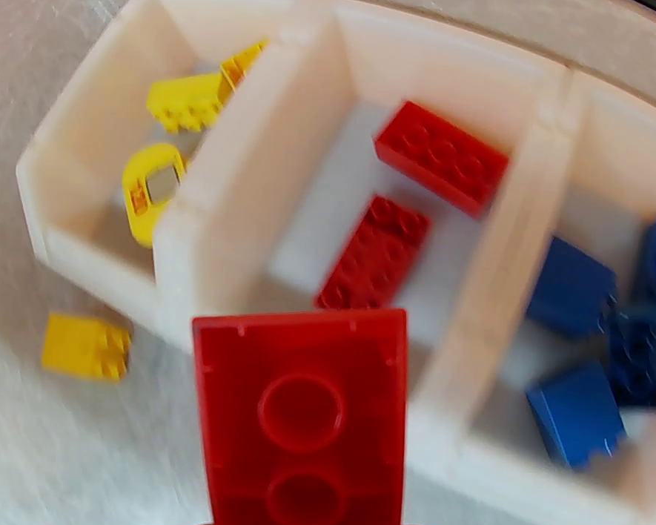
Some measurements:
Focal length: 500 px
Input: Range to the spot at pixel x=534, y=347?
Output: I'd say 23 cm.
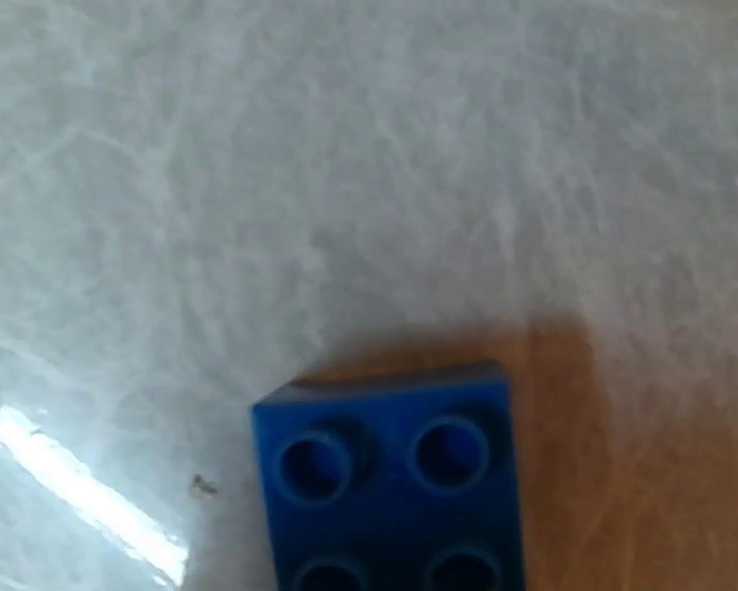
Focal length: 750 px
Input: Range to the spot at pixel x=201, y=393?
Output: I'd say 11 cm.
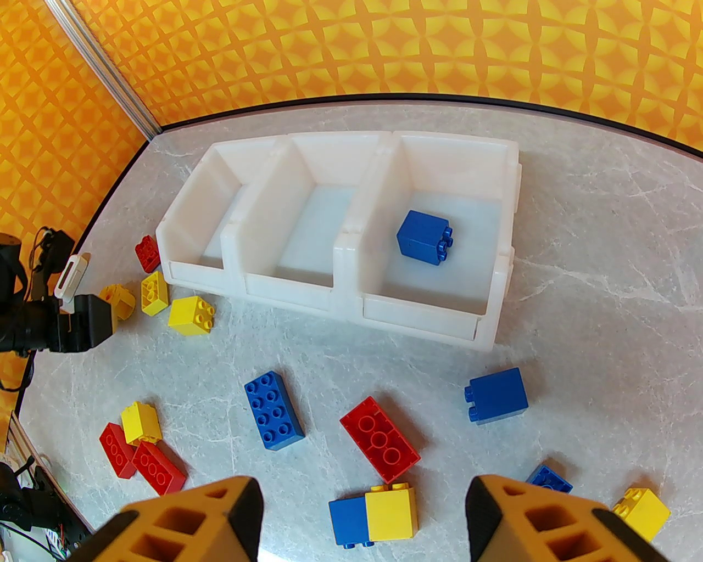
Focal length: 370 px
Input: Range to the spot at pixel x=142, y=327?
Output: I'd say 42 cm.
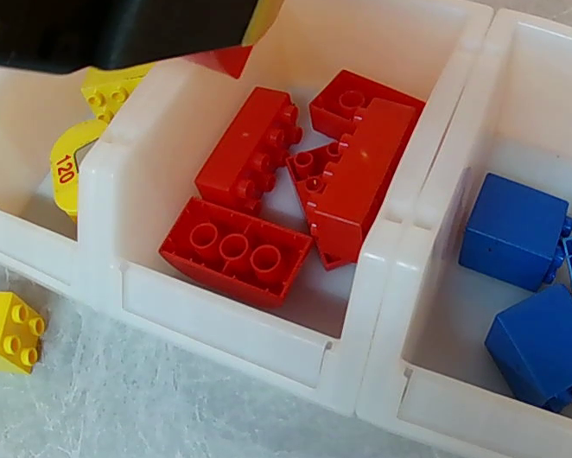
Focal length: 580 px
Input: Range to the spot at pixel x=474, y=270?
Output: I'd say 25 cm.
